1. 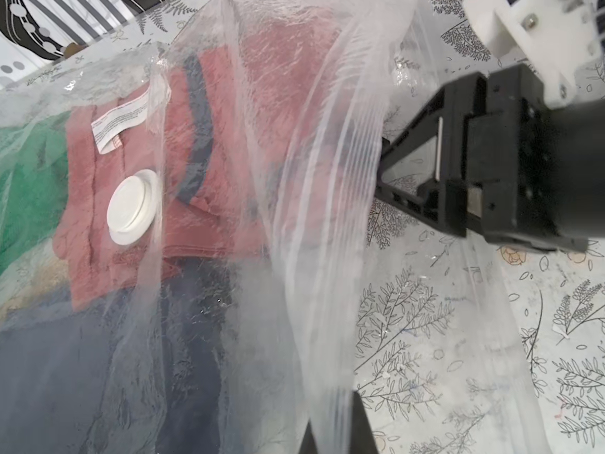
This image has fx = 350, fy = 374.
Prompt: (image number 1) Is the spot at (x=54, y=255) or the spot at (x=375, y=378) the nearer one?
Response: Should be the spot at (x=375, y=378).

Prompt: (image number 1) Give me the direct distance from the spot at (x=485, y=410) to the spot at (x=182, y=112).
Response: Roughly 0.283 m in a straight line.

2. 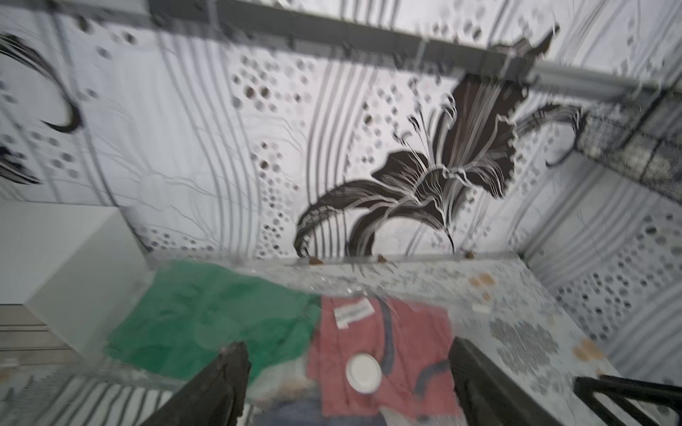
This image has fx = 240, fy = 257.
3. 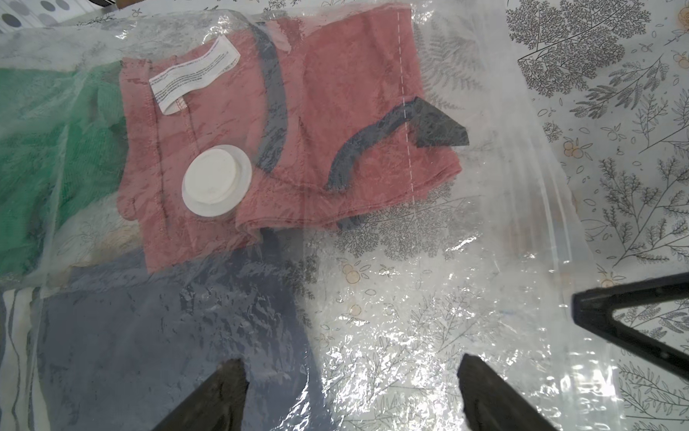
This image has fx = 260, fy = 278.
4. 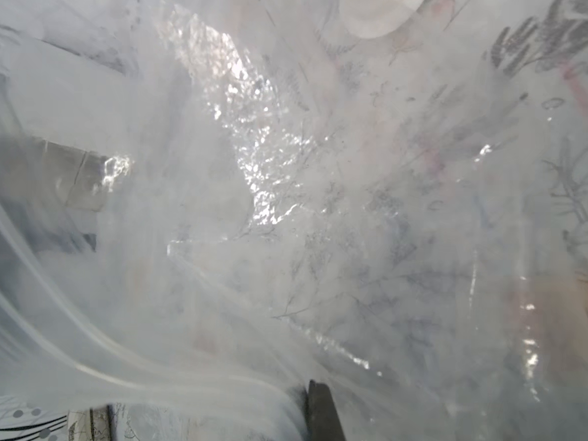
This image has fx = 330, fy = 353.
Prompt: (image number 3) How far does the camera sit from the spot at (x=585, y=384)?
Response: Looks like 0.182 m.

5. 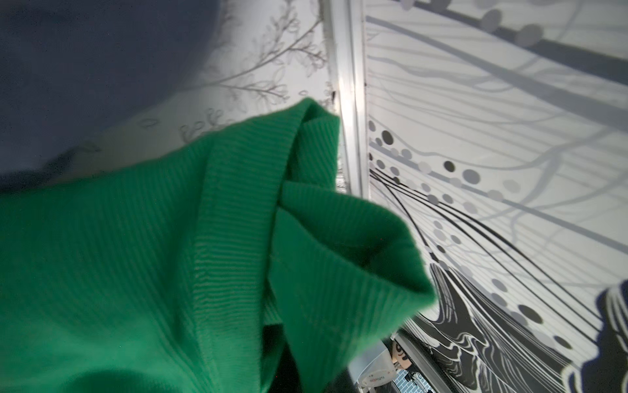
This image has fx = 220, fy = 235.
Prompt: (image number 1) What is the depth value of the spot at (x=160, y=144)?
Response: 0.272 m, roughly.

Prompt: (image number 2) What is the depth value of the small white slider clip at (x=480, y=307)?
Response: Approximately 0.528 m.

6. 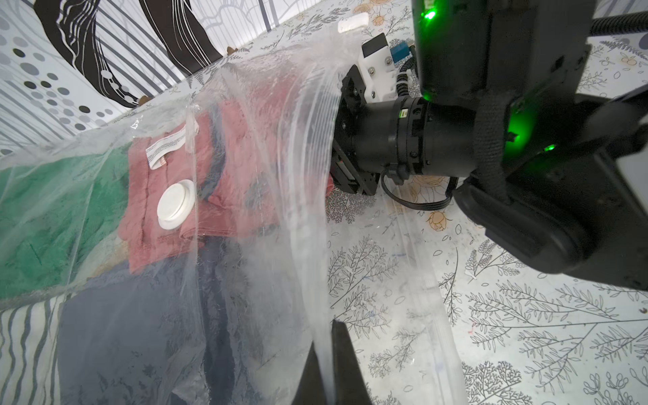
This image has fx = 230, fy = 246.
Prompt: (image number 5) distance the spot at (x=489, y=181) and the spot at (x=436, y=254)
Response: That's roughly 0.121 m.

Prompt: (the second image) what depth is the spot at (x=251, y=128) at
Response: 0.399 m or so.

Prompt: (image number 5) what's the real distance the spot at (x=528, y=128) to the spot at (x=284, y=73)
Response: I get 0.144 m.

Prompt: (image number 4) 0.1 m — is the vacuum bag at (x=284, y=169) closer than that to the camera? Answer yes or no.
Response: No.

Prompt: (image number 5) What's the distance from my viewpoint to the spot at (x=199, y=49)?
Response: 0.090 m from the camera.

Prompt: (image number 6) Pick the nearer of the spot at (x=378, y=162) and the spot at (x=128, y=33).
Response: Going with the spot at (x=378, y=162).

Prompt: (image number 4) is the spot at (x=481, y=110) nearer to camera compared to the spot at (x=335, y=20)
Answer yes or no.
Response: Yes.

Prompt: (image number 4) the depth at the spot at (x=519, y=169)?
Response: 0.111 m, roughly.

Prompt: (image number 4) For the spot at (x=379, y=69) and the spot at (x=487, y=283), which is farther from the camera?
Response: The spot at (x=379, y=69), by depth.

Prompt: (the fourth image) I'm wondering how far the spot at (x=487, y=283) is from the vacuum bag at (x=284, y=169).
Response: Best guess: 0.128 m.

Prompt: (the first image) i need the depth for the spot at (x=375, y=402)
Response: 0.221 m or so.

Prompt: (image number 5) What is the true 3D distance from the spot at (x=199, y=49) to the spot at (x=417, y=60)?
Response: Approximately 0.151 m.

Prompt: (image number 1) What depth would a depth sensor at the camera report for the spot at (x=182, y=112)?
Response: It's roughly 0.278 m from the lens.

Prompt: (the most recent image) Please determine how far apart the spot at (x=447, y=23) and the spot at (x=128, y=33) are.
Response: Close to 0.453 m.

